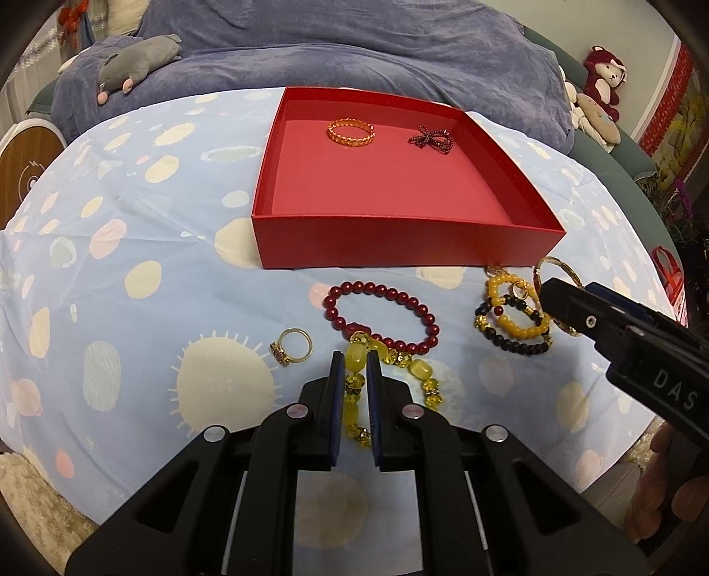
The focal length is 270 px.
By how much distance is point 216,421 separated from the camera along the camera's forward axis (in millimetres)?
122

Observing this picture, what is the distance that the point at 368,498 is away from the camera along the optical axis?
0.371 feet

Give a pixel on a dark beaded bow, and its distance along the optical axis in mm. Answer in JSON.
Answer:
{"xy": [432, 140], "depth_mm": 300}

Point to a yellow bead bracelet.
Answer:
[419, 370]

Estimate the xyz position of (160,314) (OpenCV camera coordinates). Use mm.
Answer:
(-129, 18, 146)

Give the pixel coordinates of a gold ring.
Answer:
(293, 348)

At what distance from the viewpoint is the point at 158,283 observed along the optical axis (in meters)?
0.16

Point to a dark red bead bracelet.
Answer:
(383, 317)

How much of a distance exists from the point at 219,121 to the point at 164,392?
34.1cm

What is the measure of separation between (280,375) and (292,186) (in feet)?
0.52

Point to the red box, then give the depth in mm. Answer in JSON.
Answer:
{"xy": [408, 246], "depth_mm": 172}

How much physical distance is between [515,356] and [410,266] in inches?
4.08

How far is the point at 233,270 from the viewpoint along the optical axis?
172mm

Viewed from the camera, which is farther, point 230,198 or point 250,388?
point 230,198

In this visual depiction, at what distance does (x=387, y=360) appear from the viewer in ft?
0.51

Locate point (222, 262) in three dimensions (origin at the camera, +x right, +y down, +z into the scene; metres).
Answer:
(-0.092, -0.018, 0.174)

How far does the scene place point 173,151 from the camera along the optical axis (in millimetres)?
241

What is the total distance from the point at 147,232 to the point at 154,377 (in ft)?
0.41

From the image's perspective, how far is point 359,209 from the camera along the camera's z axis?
0.718 ft

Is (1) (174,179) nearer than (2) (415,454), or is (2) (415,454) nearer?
(2) (415,454)

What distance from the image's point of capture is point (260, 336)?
0.503 ft

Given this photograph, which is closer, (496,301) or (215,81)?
(496,301)

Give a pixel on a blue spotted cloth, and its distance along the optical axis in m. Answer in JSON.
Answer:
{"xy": [133, 248], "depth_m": 0.167}
